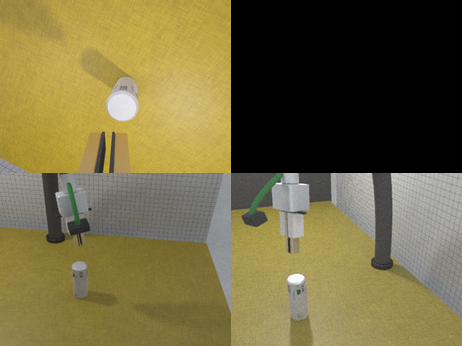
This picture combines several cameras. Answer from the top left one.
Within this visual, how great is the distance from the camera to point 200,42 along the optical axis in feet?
0.91

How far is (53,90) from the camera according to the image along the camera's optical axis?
35.7 centimetres

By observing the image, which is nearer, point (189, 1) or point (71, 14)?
point (189, 1)

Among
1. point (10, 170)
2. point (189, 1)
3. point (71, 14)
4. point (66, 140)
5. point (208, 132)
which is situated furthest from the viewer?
point (10, 170)

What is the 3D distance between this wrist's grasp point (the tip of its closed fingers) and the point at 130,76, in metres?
0.22

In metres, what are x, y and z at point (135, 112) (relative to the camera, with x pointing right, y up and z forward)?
(0.032, -0.042, 0.196)

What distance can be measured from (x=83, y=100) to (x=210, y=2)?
368mm

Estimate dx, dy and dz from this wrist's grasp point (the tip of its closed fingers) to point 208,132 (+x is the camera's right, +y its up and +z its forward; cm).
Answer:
(25.0, -7.0, 21.2)

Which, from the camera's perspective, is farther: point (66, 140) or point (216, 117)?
point (66, 140)

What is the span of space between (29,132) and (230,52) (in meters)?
0.59

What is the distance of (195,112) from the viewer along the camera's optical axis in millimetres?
317

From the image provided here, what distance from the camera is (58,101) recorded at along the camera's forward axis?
0.36 metres

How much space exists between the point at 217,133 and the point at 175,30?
0.936ft

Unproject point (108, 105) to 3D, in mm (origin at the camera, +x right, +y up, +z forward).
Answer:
(-10, -29, 198)

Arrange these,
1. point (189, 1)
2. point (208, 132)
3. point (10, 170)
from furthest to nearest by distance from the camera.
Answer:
1. point (10, 170)
2. point (208, 132)
3. point (189, 1)

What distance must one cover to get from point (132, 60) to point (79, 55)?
0.14m

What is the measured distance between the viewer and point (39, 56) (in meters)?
0.34

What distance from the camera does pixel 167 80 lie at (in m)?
0.31

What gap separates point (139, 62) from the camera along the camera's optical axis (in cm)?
30.5

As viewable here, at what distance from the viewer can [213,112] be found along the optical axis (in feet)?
1.02

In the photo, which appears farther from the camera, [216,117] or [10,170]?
[10,170]

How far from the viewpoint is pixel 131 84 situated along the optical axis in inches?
9.88

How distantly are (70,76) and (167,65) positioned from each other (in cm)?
25.1

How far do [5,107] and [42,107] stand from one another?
0.13m

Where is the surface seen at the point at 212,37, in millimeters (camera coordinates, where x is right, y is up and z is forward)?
(211, 107, 271)

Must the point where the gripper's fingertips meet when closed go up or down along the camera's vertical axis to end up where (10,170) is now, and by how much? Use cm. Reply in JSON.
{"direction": "down", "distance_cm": 27.5}

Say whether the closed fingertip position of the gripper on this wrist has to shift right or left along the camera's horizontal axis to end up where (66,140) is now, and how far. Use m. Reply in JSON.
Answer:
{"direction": "left", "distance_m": 0.149}
